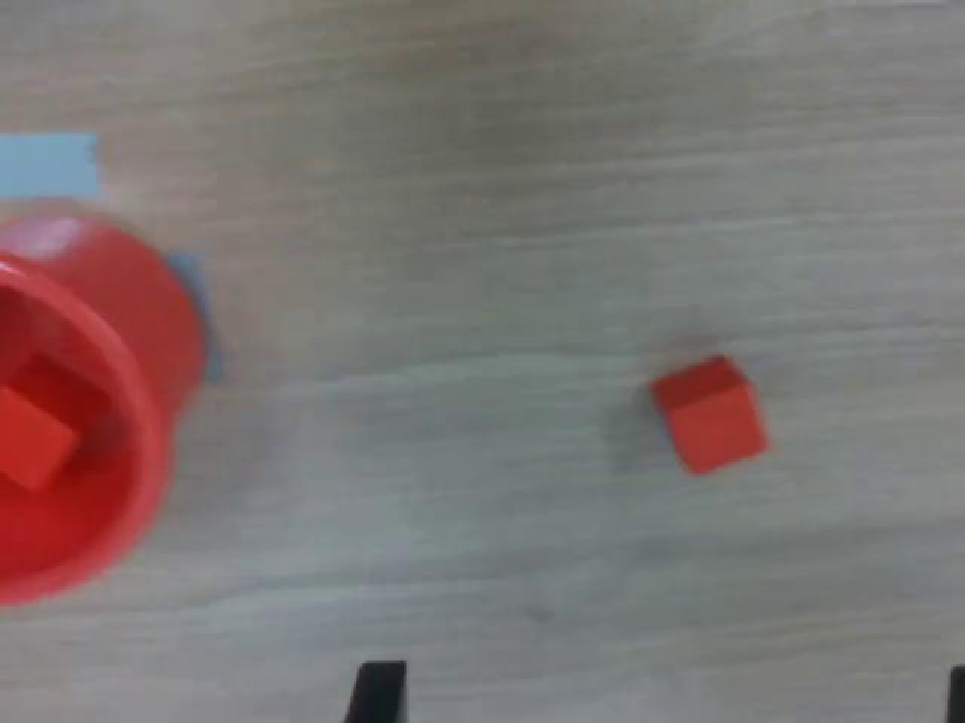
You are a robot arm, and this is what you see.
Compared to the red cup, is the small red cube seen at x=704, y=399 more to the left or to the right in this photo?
right
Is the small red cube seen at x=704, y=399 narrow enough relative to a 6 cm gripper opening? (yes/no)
yes
